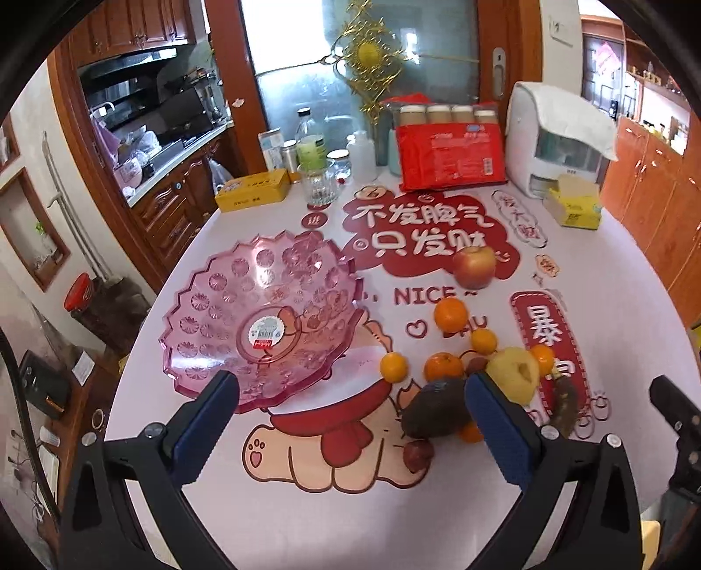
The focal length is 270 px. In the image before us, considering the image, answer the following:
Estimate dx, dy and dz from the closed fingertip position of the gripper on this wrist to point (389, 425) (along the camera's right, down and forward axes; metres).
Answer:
(0.044, 0.104, 0.136)

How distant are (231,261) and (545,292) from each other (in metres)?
0.507

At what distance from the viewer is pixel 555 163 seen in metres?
0.432

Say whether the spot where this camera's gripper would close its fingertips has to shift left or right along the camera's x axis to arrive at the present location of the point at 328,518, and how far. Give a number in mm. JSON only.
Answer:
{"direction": "left", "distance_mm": 20}

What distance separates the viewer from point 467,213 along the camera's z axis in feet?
1.652

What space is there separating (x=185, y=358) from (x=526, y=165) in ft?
2.509

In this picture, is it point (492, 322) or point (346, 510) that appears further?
point (492, 322)

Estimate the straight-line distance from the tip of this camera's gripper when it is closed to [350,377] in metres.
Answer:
0.190

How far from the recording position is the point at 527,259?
0.402 meters

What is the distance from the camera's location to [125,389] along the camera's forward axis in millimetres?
316

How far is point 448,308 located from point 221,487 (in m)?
0.352

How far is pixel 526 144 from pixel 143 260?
59.75 inches

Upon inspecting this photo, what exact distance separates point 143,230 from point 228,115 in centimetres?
150.2

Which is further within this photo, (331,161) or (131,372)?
(331,161)

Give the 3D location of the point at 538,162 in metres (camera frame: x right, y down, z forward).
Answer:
(0.433, -0.309, 0.445)

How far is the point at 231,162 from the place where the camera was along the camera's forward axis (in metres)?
1.847

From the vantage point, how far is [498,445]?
0.074 metres

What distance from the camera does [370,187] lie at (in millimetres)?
605

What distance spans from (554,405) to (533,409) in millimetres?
34

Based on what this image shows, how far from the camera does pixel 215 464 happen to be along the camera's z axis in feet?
0.809

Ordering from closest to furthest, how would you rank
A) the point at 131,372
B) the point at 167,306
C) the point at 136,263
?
the point at 131,372 < the point at 167,306 < the point at 136,263

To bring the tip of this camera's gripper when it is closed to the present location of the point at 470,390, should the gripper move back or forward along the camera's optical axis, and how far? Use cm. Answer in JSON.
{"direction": "back", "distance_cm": 2.9}

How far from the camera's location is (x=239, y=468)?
244 mm

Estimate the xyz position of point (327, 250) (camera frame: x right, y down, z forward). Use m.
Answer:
(-0.030, -0.064, 0.365)

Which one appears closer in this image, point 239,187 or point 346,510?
point 346,510

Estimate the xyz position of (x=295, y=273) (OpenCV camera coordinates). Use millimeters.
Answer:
(-80, -35, 395)

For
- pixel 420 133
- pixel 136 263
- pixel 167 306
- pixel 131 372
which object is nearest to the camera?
pixel 131 372
